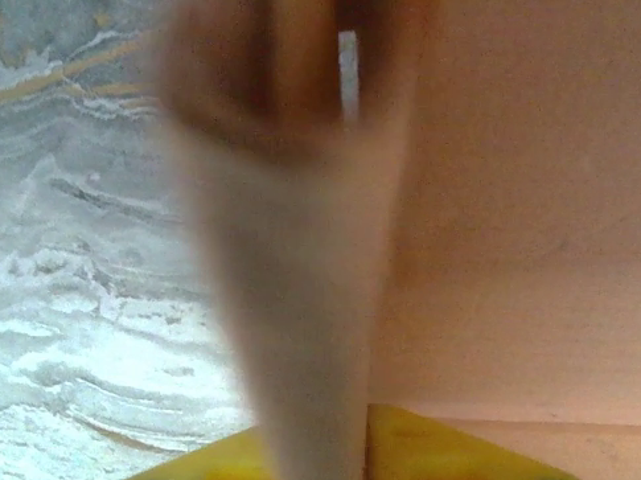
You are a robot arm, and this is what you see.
Q1. How far to go forward till I'm level with the box at (295, 319)?
A1. 0.5 in.

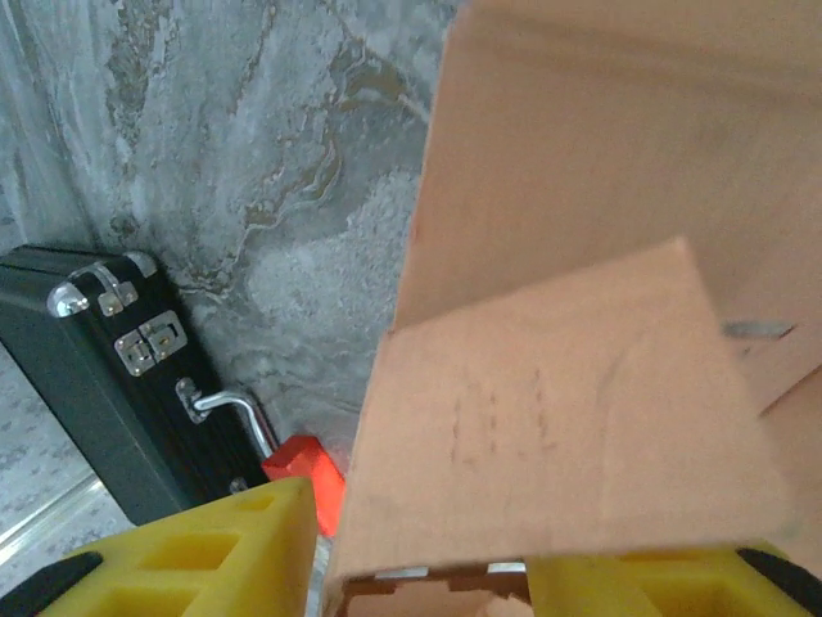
Q2. How far to go forward till I'm level with the case at (91, 373)?
(a) 7.4 in (b) 41.6 in (c) 23.4 in (d) 13.2 in
A2. a

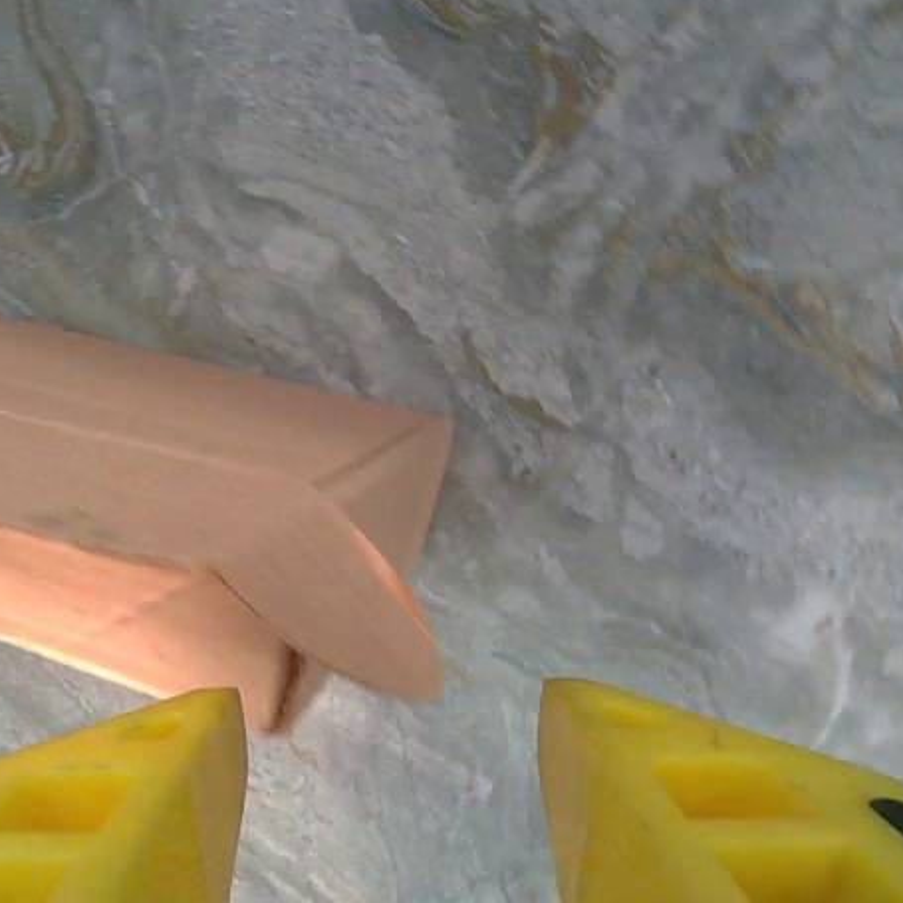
Q3. How far to go forward till I'm level with the box at (104, 485)?
(a) 0.4 in (b) 1.1 in (c) 0.7 in
A3. b

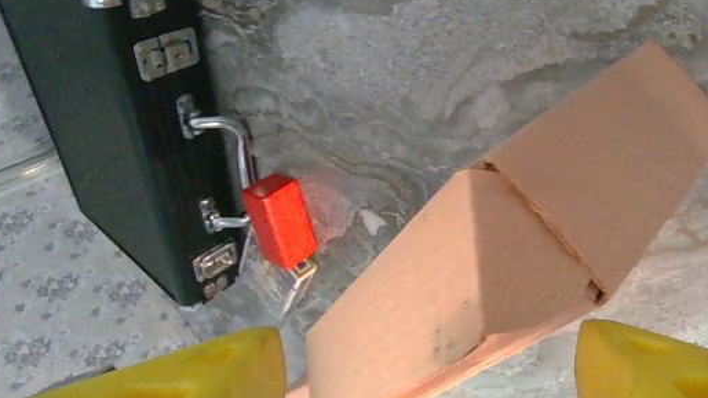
Q4. How far to go forward till I'm level with the red tag at (278, 218)?
(a) 17.0 in (b) 9.7 in
A4. b

